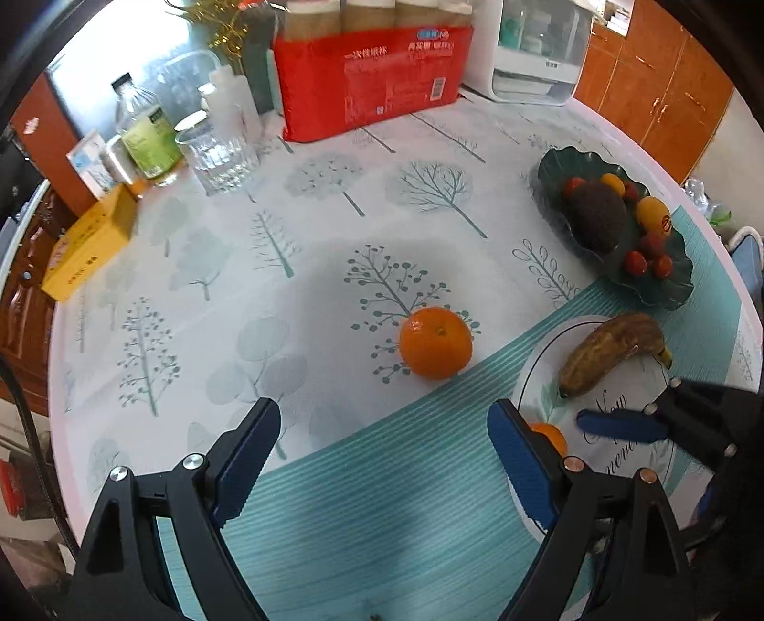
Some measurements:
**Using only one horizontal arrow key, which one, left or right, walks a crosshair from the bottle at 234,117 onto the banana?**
Right.

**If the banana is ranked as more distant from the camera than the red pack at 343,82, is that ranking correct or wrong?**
Wrong.

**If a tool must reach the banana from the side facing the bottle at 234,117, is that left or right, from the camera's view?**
Left.

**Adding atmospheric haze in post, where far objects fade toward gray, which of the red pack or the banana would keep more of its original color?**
The banana.

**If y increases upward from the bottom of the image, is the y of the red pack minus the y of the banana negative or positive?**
Positive.

